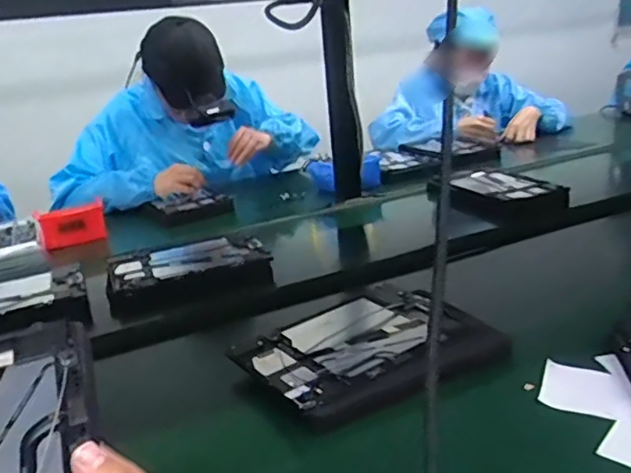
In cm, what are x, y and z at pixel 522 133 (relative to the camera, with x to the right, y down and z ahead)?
(55.9, -28.0, 162.6)

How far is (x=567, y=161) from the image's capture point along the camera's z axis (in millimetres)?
1464

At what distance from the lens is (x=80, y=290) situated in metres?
0.84

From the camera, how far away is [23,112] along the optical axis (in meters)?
1.92

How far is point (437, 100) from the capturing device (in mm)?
1807

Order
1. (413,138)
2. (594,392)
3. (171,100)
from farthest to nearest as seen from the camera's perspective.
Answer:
1. (413,138)
2. (171,100)
3. (594,392)

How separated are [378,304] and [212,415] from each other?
23.6 cm

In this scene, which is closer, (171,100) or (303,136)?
(171,100)

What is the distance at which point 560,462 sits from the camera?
1.518ft

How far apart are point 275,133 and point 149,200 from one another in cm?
35.2

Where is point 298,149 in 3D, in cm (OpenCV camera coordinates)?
(-4.3, -21.9, 148.3)

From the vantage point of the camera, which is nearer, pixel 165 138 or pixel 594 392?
pixel 594 392

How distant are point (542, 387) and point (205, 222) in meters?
0.82

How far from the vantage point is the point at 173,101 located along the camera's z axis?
4.166 feet

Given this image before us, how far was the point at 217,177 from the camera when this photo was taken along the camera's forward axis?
144.6 cm

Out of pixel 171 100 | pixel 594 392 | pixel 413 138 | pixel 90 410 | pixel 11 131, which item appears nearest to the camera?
pixel 90 410

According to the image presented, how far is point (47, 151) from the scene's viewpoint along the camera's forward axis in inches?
79.62

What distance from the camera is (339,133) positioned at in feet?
3.89

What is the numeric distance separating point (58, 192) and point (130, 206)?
0.555ft

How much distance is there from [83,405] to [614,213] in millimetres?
998

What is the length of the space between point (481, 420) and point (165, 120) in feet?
3.55

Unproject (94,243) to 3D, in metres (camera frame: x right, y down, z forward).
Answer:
(-0.428, 0.014, 1.123)

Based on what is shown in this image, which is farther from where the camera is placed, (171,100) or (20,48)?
(20,48)
